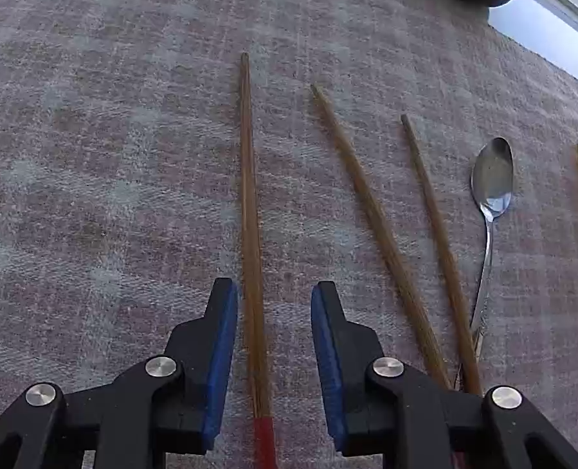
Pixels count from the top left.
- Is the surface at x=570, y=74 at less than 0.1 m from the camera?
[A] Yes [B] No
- [B]
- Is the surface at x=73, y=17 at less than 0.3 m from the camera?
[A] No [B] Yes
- [B]
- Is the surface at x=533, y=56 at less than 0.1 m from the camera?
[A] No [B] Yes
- [A]
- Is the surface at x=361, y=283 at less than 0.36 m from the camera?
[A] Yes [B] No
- [A]
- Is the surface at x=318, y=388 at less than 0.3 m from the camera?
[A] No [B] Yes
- [B]
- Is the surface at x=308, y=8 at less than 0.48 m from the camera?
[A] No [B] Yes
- [B]
